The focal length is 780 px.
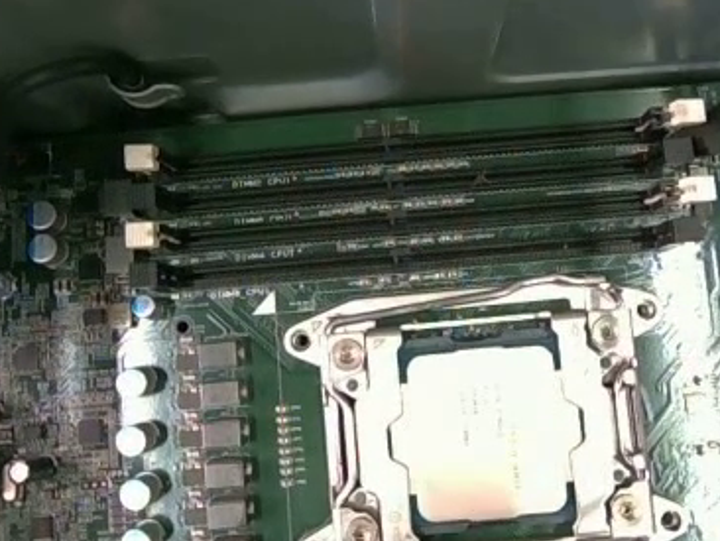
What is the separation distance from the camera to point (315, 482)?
209 mm

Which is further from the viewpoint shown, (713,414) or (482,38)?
(713,414)

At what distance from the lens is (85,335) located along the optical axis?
21.8cm

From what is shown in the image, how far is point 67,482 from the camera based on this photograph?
21.4 cm

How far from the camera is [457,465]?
19.9 cm

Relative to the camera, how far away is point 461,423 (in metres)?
0.200

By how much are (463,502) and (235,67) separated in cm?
12.4

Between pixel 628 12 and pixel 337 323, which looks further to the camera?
pixel 337 323

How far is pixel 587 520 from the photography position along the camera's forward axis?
197 mm

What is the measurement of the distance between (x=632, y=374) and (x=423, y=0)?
10.9 centimetres

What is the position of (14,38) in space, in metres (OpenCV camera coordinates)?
(-0.073, -0.050, 0.169)

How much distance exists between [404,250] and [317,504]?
7.1 centimetres

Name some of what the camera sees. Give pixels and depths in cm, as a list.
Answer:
- silver cpu cover (355,429): 20.5 cm

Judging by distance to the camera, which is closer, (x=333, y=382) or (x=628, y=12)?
(x=628, y=12)

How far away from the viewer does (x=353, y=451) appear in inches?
8.04

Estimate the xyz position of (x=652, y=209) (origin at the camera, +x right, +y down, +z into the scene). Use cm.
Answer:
(7.9, -1.7, 20.5)

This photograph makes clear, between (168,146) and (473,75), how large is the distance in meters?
0.087

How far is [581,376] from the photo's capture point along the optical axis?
0.200m
